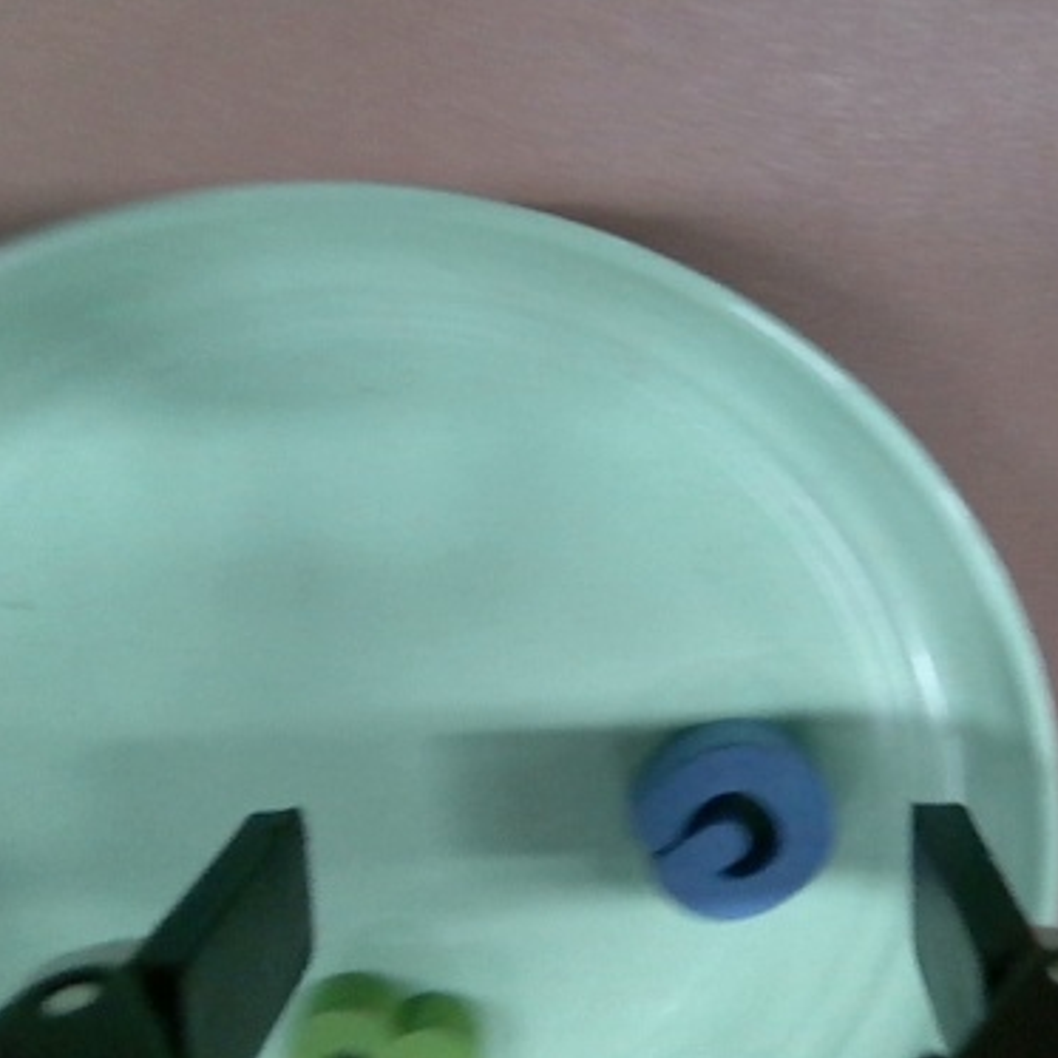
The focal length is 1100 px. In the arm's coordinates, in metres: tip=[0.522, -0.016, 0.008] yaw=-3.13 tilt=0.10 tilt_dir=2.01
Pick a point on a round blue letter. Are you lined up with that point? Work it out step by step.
Round blue letter: at (730, 818)
Going straight down, the gripper lands at: (610, 798)
Error right in the picture: about 0.019 m
Error up in the picture: about -0.002 m
Picture right, in the arm's axes = (cos(yaw), sin(yaw)) = (cos(-3.13), sin(-3.13)) = (-1.000, -0.012)
Picture up, in the arm's axes = (-sin(yaw), cos(yaw)) = (0.012, -1.000)
Move = error right * picture right + error up * picture up = 0.019 * (-1.000, -0.012) + (-0.002) * (0.012, -1.000) = (-0.019, 0.002) m
Goal = tip + move = (0.522, -0.016) + (-0.019, 0.002) = (0.503, -0.014) m
Length of the move = sqrt((-0.019)^2 + 0.002^2) = 0.019 m
Lined up (within 0.02 m)? 0.019 < 0.02, so yes
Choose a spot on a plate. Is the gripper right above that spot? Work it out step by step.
Plate: at (194, 486)
Going straight down, the gripper lands at: (610, 798)
Error right in the picture: about -0.058 m
Error up in the picture: about 0.053 m
Picture right, in the arm's axes = (cos(yaw), sin(yaw)) = (cos(-3.13), sin(-3.13)) = (-1.000, -0.012)
Picture up, in the arm's axes = (-sin(yaw), cos(yaw)) = (0.012, -1.000)
Move = error right * picture right + error up * picture up = -0.058 * (-1.000, -0.012) + 0.053 * (0.012, -1.000) = (0.059, -0.052) m
Goal = tip + move = (0.522, -0.016) + (0.059, -0.052) = (0.581, -0.068) m
Length of the move = sqrt(0.059^2 + (-0.052)^2) = 0.079 m
Lined up (within 0.02 m)? 0.079 >= 0.02, so no
